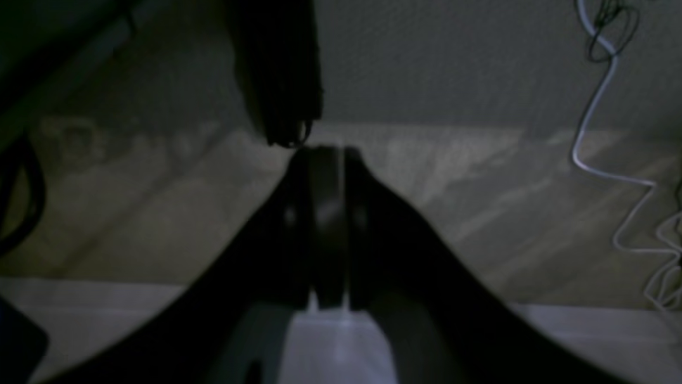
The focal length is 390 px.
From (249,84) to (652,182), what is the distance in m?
0.817

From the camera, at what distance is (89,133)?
29.42 inches

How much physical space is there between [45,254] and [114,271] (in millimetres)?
174

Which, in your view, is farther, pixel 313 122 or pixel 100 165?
pixel 100 165

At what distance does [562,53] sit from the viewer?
23.80 inches

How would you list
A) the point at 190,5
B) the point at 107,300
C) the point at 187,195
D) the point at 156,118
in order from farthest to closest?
1. the point at 107,300
2. the point at 187,195
3. the point at 156,118
4. the point at 190,5

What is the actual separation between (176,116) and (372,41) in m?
0.387

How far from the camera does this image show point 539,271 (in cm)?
99.0

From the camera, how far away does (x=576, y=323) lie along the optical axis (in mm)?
1132

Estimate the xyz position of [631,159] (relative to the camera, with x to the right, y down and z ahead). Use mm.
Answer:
(561, -62, 744)

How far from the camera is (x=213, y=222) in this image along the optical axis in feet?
3.031

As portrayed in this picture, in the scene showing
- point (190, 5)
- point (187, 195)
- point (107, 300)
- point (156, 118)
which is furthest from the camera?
point (107, 300)

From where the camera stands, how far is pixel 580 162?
2.455 feet

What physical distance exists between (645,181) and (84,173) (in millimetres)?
1166

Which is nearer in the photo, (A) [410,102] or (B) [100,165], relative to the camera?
(A) [410,102]

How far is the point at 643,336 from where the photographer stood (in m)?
1.124

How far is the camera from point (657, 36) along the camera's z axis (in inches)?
23.15

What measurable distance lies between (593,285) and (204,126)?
106.2 cm

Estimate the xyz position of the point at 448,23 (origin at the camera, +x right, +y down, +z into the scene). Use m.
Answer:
(0.157, -0.246, 0.573)

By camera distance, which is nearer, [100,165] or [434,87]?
[434,87]

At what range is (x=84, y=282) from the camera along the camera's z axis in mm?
1089

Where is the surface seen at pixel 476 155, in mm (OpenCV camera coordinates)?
(256, -69, 733)

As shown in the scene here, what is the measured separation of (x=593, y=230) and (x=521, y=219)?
0.183 meters
